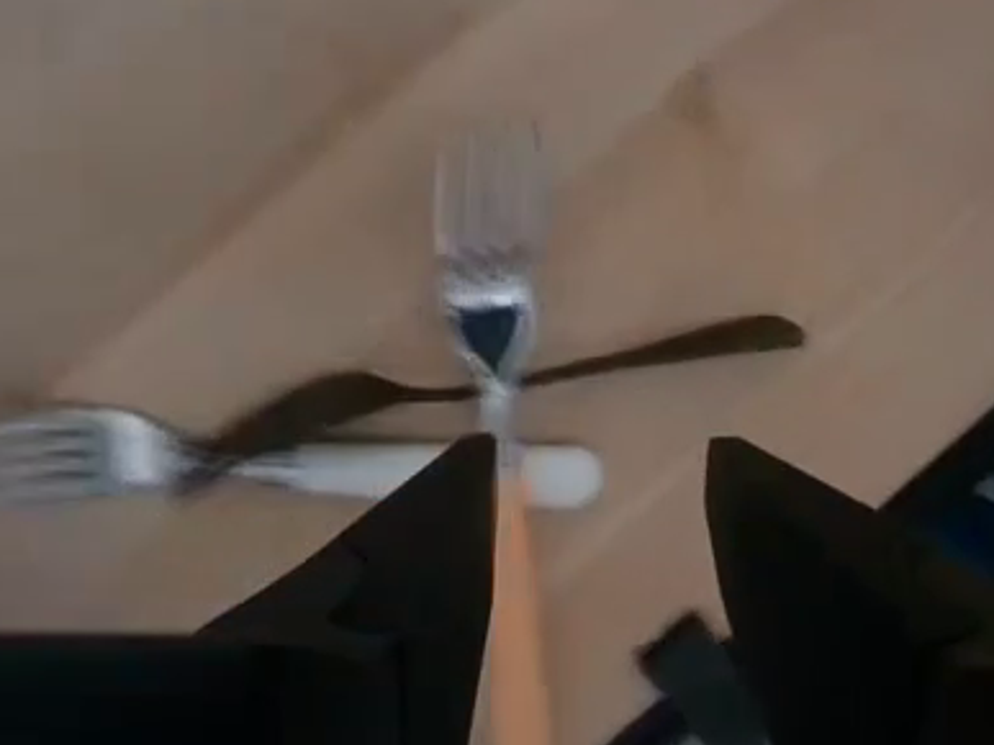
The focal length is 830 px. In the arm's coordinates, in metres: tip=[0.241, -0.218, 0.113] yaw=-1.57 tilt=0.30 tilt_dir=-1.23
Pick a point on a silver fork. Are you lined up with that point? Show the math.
Silver fork: pixel (132, 455)
Going straight down, the gripper lands at: (445, 295)
Error right in the image ~ -0.084 m
Error up in the image ~ -0.039 m
Image right, in the arm's axes = (cos(yaw), sin(yaw)) = (cos(-1.57), sin(-1.57)) = (0.001, -1.000)
Image up, in the arm's axes = (-sin(yaw), cos(yaw)) = (1.000, 0.001)
Move = error right * image right + error up * image up = -0.084 * (0.001, -1.000) + (-0.039) * (1.000, 0.001) = (-0.039, 0.084) m
Goal = tip + move = (0.241, -0.218) + (-0.039, 0.084) = (0.202, -0.134) m
Length of the move = sqrt((-0.039)**2 + 0.084**2) = 0.093 m
Lined up (within 0.02 m)? 0.093 >= 0.02, so no
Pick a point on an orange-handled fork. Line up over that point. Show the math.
Orange-handled fork: pixel (489, 224)
Going straight down, the gripper lands at: (445, 295)
Error right in the image ~ 0.012 m
Error up in the image ~ 0.019 m
Image right, in the arm's axes = (cos(yaw), sin(yaw)) = (cos(-1.57), sin(-1.57)) = (0.001, -1.000)
Image up, in the arm's axes = (-sin(yaw), cos(yaw)) = (1.000, 0.001)
Move = error right * image right + error up * image up = 0.012 * (0.001, -1.000) + 0.019 * (1.000, 0.001) = (0.019, -0.012) m
Goal = tip + move = (0.241, -0.218) + (0.019, -0.012) = (0.260, -0.230) m
Length of the move = sqrt(0.019**2 + (-0.012)**2) = 0.022 m
Already lined up (within 0.02 m)? 0.022 >= 0.02, so no
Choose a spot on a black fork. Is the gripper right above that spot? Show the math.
Black fork: pixel (743, 337)
Going straight down, the gripper lands at: (445, 295)
Error right in the image ~ 0.091 m
Error up in the image ~ -0.018 m
Image right, in the arm's axes = (cos(yaw), sin(yaw)) = (cos(-1.57), sin(-1.57)) = (0.001, -1.000)
Image up, in the arm's axes = (-sin(yaw), cos(yaw)) = (1.000, 0.001)
Move = error right * image right + error up * image up = 0.091 * (0.001, -1.000) + (-0.018) * (1.000, 0.001) = (-0.018, -0.091) m
Goal = tip + move = (0.241, -0.218) + (-0.018, -0.091) = (0.223, -0.309) m
Length of the move = sqrt((-0.018)**2 + (-0.091)**2) = 0.093 m
Lined up (within 0.02 m)? 0.093 >= 0.02, so no
